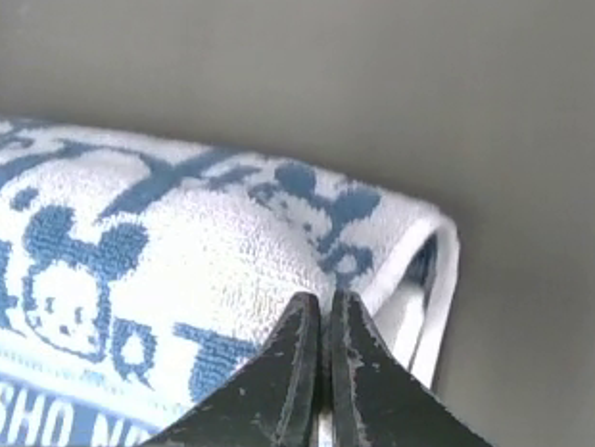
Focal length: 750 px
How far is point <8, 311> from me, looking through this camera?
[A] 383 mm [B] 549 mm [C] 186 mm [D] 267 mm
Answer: [C]
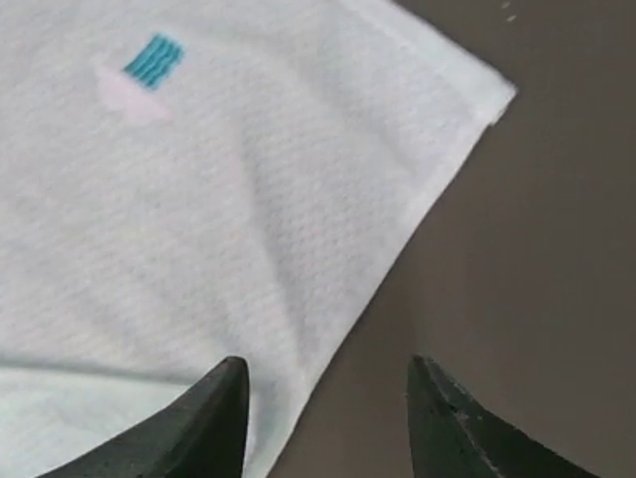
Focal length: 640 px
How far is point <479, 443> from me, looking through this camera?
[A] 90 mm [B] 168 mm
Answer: [A]
